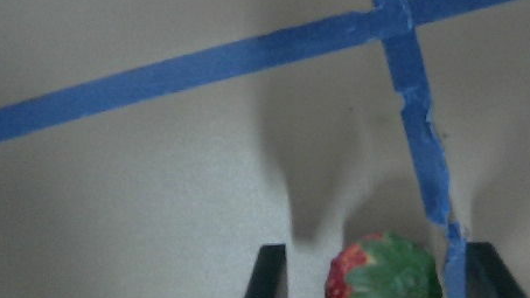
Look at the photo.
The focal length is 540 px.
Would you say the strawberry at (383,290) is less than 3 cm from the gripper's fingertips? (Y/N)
Y
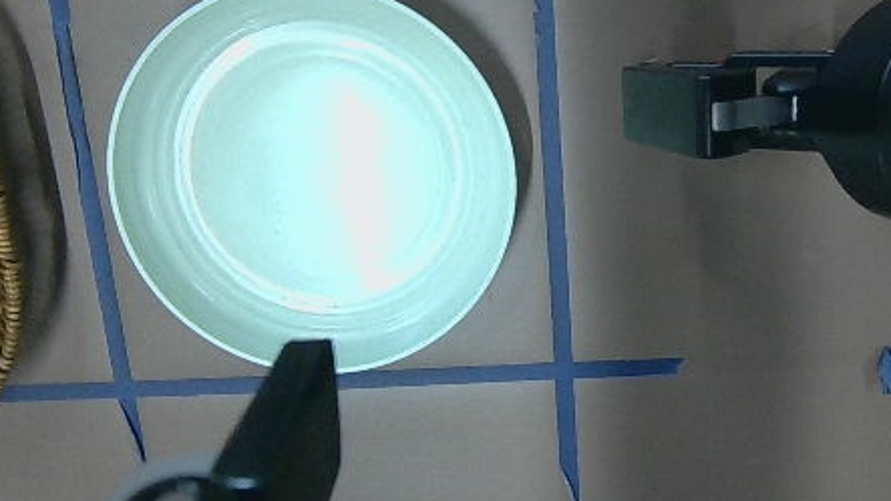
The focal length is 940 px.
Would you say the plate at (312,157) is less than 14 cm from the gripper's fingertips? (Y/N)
N
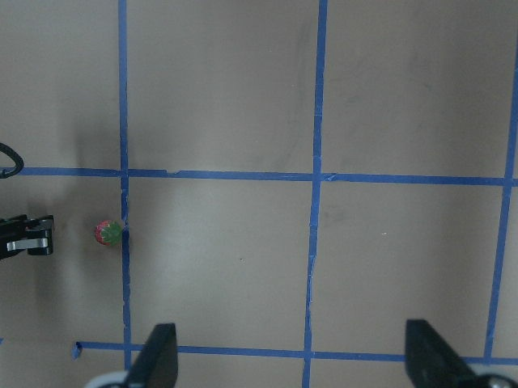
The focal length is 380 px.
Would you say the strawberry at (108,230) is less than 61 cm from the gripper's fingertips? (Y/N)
Y
